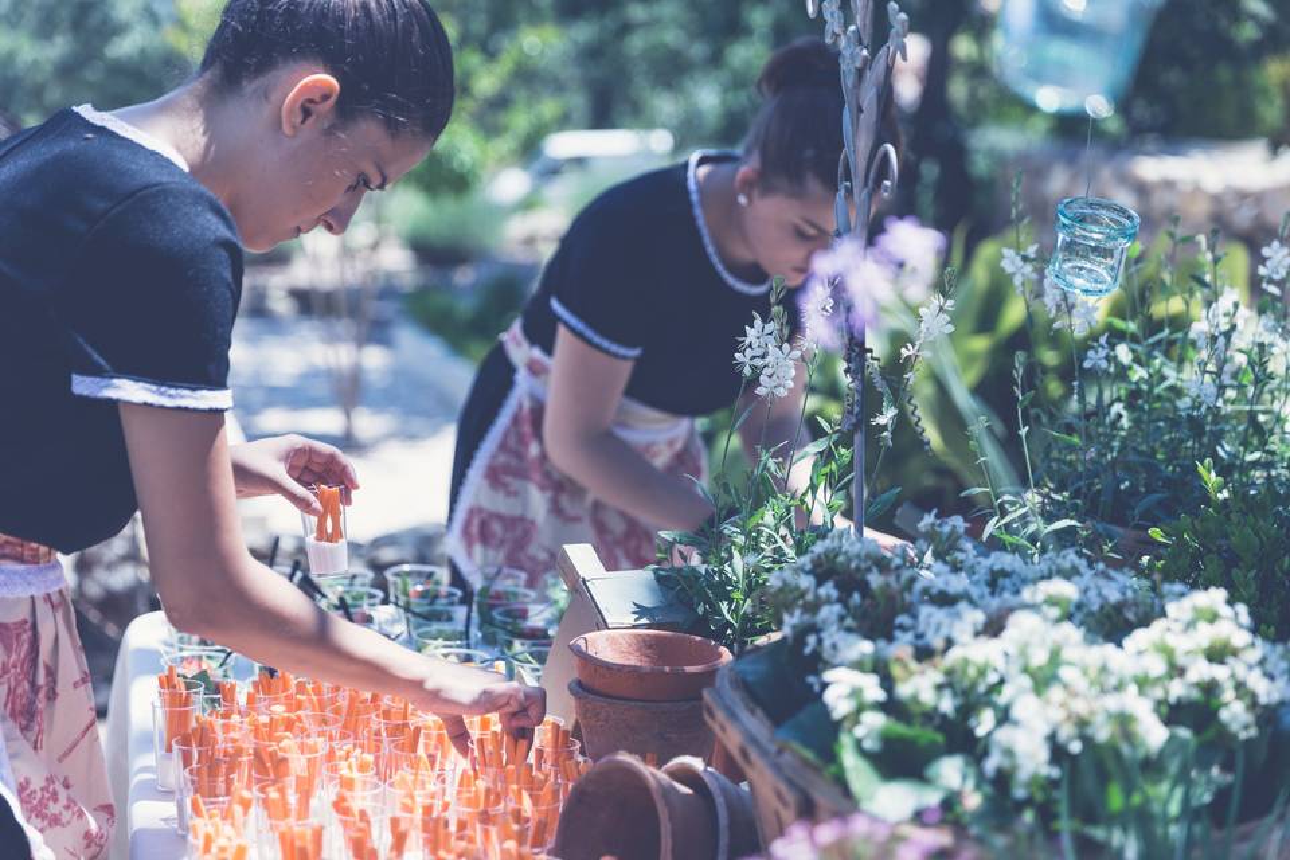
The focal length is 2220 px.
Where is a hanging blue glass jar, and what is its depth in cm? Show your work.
Location: (1091, 245)
Endpoints: (1075, 292), (1107, 200)
Apparent size = sqrt((1107 - 1075)^2 + (292 - 200)^2) = 97 px
Actual size: about 8.5 cm
Depth = focal length * actual size / apparent size = 2220 * 8.5 / 97 = 194.5 cm
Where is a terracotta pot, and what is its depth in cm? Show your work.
Location: (648, 664)
Endpoints: (577, 660), (727, 663)
Apparent size = sqrt((727 - 577)^2 + (663 - 660)^2) = 150 px
Actual size: about 12.7 cm
Depth = focal length * actual size / apparent size = 2220 * 12.7 / 150 = 188.0 cm
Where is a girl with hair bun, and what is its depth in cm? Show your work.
Location: (648, 340)
Endpoints: (476, 582), (836, 61)
Apparent size = sqrt((836 - 476)^2 + (582 - 61)^2) = 633 px
Actual size: about 74.2 cm
Depth = focal length * actual size / apparent size = 2220 * 74.2 / 633 = 260.2 cm
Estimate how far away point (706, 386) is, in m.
2.71
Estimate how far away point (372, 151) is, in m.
1.86
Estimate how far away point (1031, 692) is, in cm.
152.3
